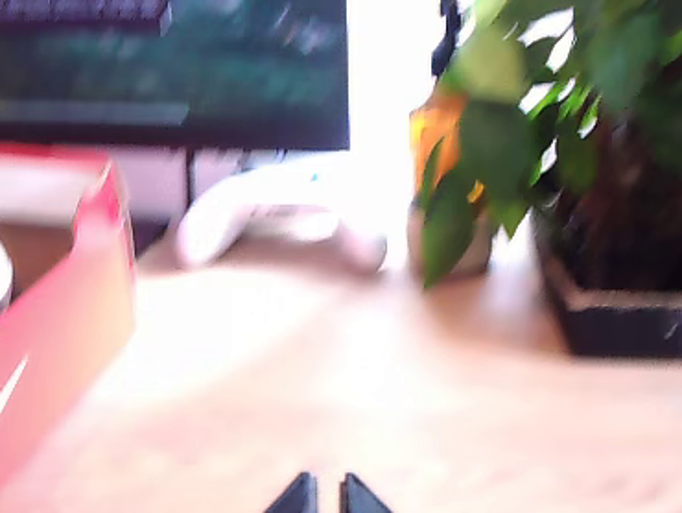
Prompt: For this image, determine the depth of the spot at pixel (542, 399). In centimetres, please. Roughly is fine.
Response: about 43cm

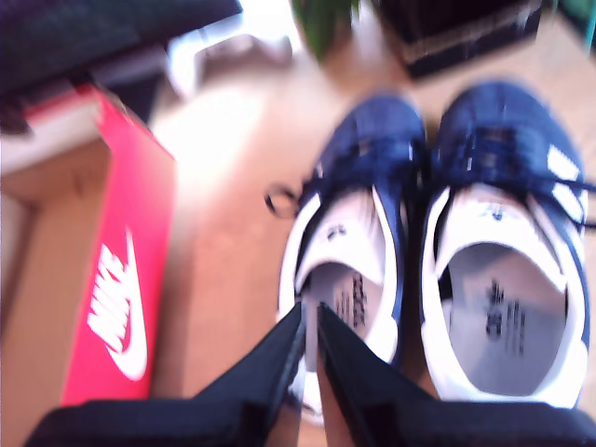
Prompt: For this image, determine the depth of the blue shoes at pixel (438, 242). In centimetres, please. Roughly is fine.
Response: about 23cm

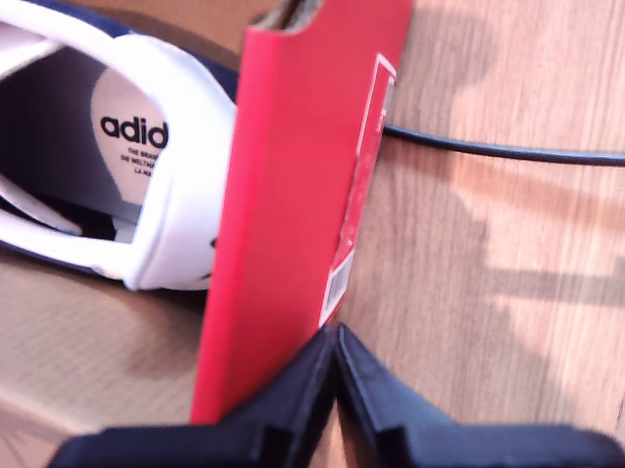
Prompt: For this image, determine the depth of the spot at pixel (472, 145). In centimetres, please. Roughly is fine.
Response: about 17cm

